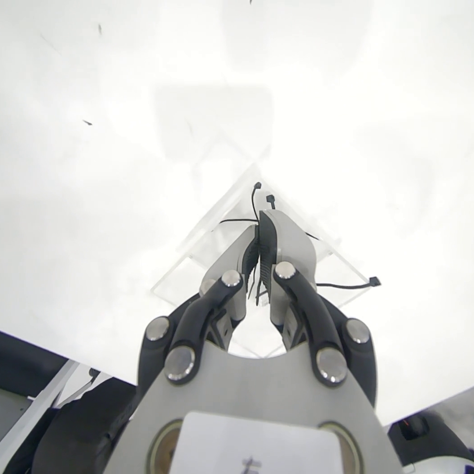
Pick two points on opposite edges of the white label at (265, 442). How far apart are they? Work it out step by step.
Real span ≈ 3.5 cm
Edges: (177, 442), (338, 442)
Apparent span = 338 - 177 = 161 px
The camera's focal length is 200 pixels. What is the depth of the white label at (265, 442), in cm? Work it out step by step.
Depth = focal length * real span / apparent span = 200 * 3.5 / 161 = 4.3 cm
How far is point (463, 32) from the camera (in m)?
0.10
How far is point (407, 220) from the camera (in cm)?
14.6
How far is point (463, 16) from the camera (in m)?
0.10
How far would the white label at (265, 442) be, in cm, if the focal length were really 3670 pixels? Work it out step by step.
Depth = focal length * real span / apparent span = 3670 * 3.5 / 161 = 79.8 cm
